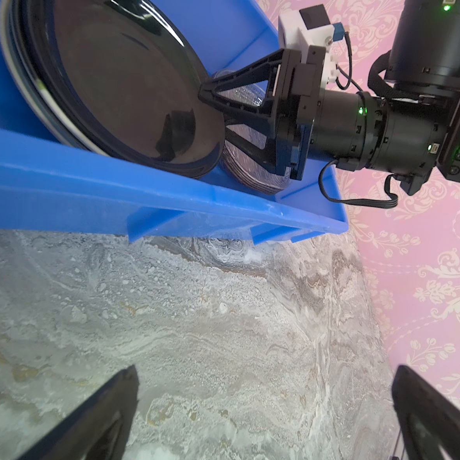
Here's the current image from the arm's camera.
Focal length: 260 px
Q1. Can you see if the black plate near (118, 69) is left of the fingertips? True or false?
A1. True

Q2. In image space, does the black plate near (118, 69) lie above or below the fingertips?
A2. Above

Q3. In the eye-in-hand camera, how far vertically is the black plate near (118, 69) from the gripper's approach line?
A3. 9.9 cm up

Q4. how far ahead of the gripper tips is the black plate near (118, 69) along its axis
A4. 14.9 cm

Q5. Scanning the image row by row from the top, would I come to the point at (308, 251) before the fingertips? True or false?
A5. True

